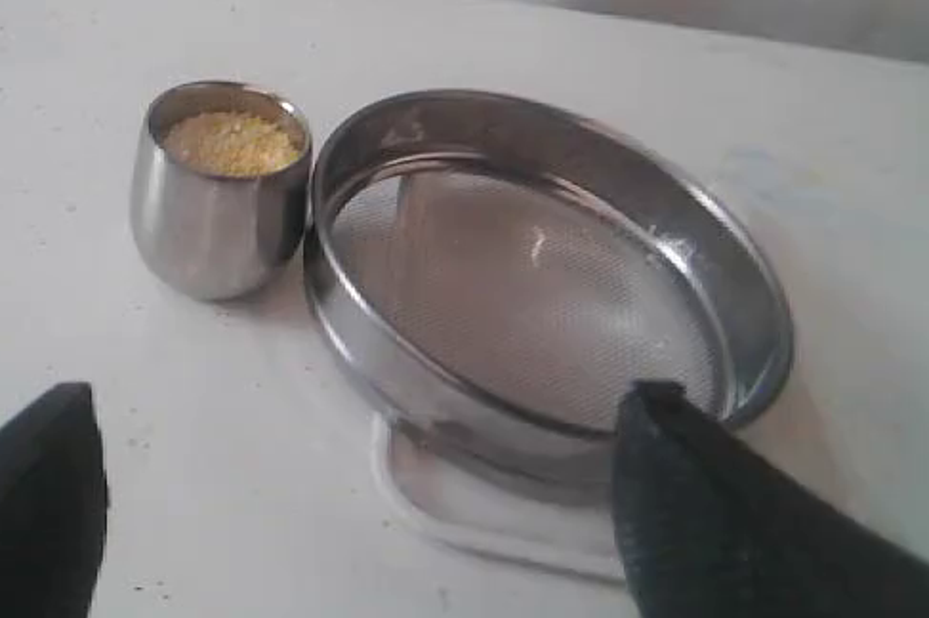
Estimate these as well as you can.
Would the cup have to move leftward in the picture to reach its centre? no
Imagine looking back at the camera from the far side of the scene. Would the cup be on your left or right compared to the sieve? right
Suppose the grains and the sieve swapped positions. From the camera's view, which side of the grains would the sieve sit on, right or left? left
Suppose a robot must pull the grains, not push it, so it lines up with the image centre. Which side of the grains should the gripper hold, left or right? right
